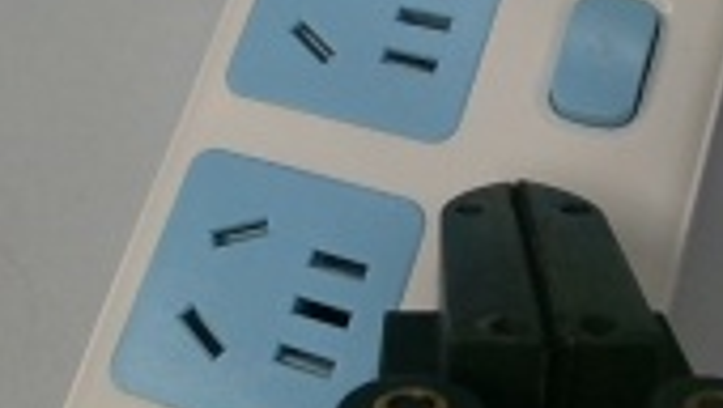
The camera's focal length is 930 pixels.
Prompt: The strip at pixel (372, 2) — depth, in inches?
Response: 5.0 inches

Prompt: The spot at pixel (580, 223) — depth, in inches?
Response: 3.4 inches

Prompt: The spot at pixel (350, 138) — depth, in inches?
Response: 4.8 inches

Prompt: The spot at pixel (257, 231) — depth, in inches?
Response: 4.8 inches

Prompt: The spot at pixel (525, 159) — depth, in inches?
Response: 4.6 inches

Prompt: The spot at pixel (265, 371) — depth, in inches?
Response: 4.6 inches

